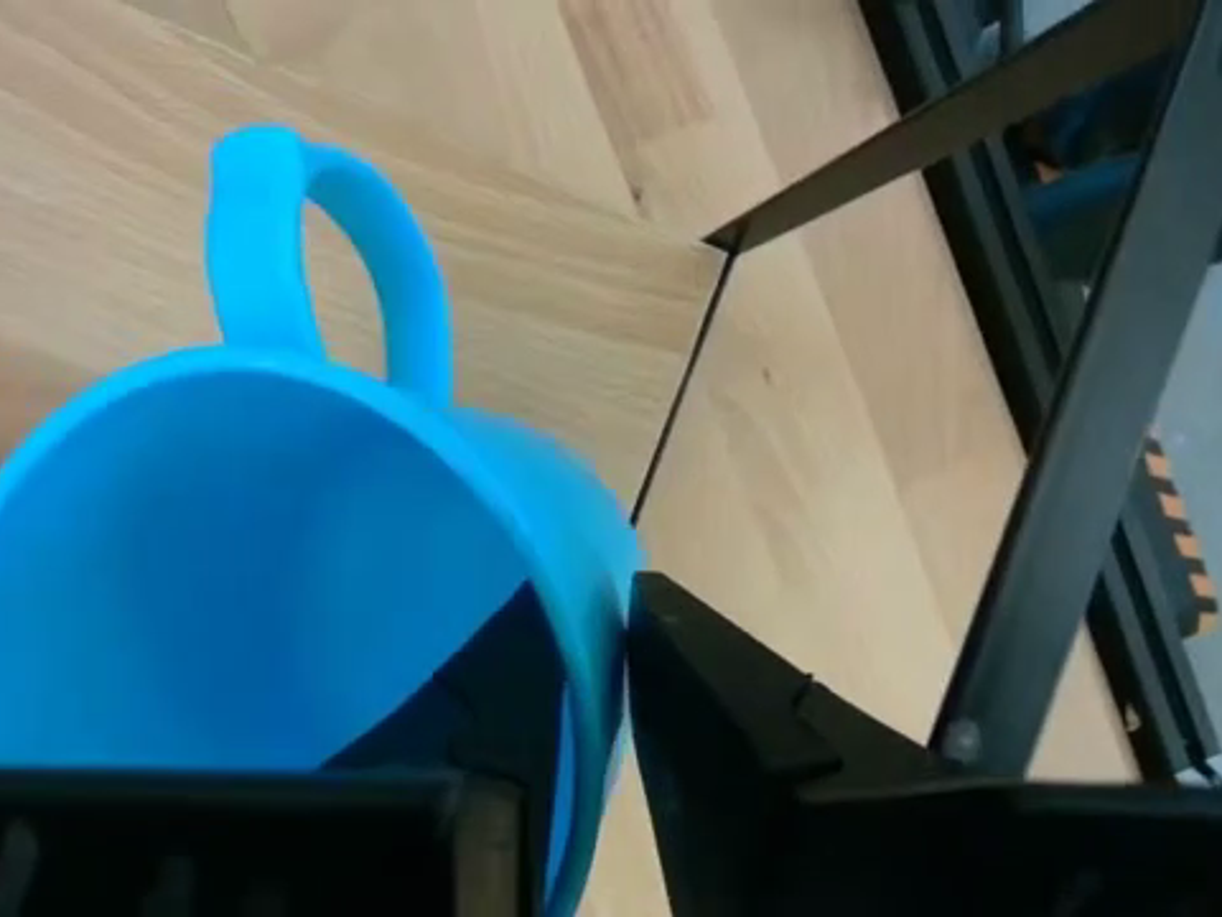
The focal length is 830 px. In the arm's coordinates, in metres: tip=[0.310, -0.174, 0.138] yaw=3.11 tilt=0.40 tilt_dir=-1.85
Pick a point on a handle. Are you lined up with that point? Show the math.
Handle: at (278, 169)
Where the gripper would land: (508, 550)
Offset right in the image ≈ -0.042 m
Offset up in the image ≈ 0.057 m
Image right, in the arm's axes = (cos(yaw), sin(yaw)) = (cos(3.11), sin(3.11)) = (-1.000, 0.032)
Image up, in the arm's axes = (-sin(yaw), cos(yaw)) = (-0.032, -1.000)
Move = offset right × image right + offset up × image up = -0.042 × (-1.000, 0.032) + 0.057 × (-0.032, -1.000) = (0.040, -0.058) m
New position = tip + move = (0.310, -0.174) + (0.040, -0.058) = (0.350, -0.232) m
Distance to move = √(0.040² + (-0.058)²) = 0.070 m
Lined up (within 0.02 m)? 0.070 ≥ 0.02, so no
